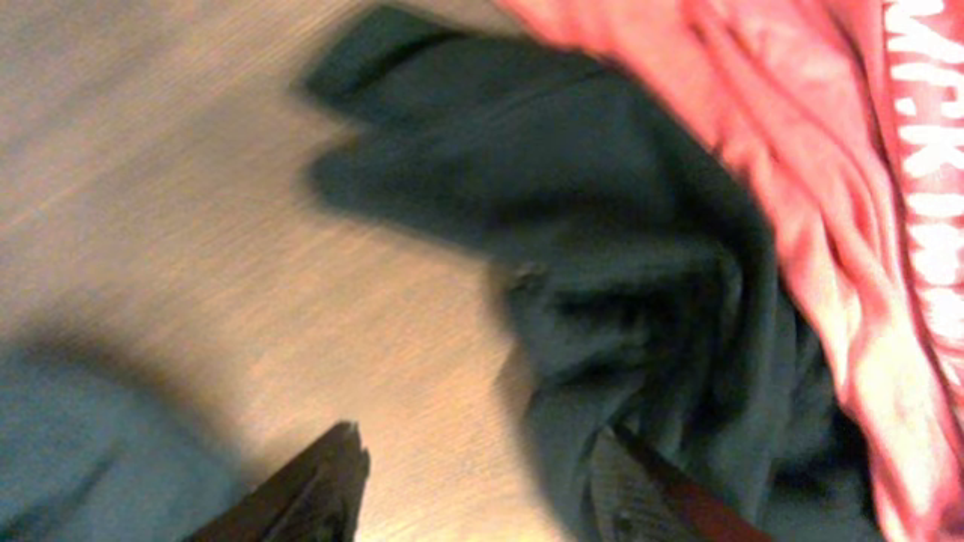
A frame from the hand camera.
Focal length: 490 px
<question>What move in the plane perpendicular to the gripper's axis makes the tool tip face the dark cloth at pixel (523, 158) head-on? (Unit: centimeters) Answer in a sentence.</question>
<answer>In its own frame, the gripper should go toward the dark cloth at pixel (523, 158) by 2.0 cm to the right and 2.3 cm up.</answer>
<question>Along the approach direction, how far must the gripper still advance to reach the dark cloth at pixel (523, 158)? (Unit: centimeters) Answer in a sentence.</question>
<answer>Only counting the approach direction, the dark cloth at pixel (523, 158) is forward of the fingertip plane by 15.7 cm.</answer>
